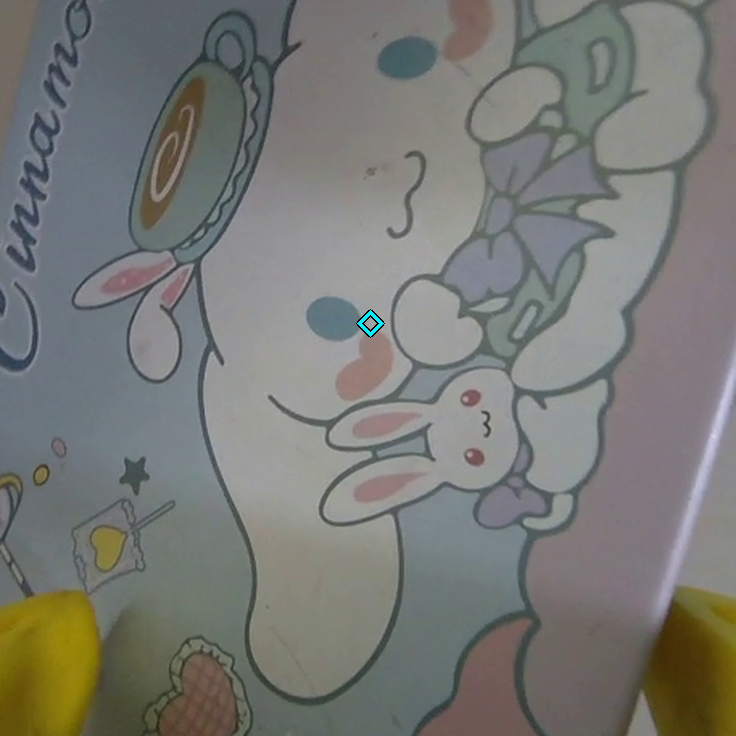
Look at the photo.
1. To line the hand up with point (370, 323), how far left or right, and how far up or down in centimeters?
To center point (370, 323) on the tool axis, the gripper moves 0.1 centimetres to the right and 4.2 centimetres up.
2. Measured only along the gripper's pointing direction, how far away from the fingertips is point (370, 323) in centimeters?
The fingertips would draw even with point (370, 323) after a forward move of 1.3 centimetres.
